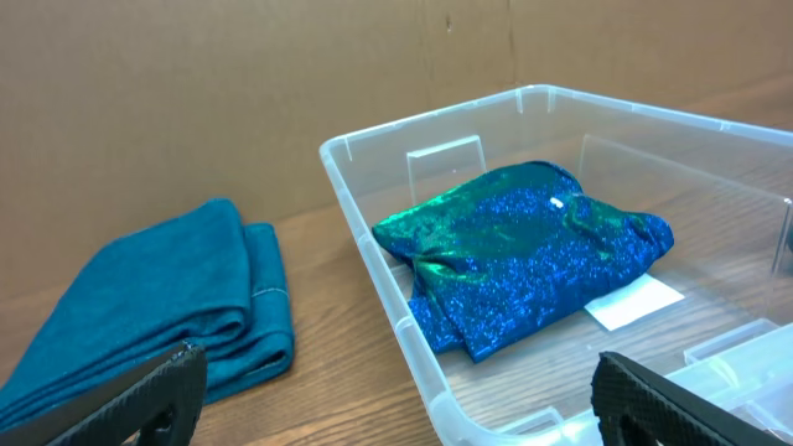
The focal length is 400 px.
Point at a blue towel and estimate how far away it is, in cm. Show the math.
Pixel: (162, 309)
Opposite edges: (43, 324), (288, 291)
Apparent span = √((288 − 43)² + (324 − 291)²) = 247 px
Real span ≈ 23.3 cm
Distance = focal length × real span ÷ apparent span = 400 × 23.3 ÷ 247 = 37.7 cm
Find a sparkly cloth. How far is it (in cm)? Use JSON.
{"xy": [521, 259], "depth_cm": 32.6}
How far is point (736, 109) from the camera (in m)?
0.643
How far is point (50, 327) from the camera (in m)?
0.372
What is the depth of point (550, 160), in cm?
48.5
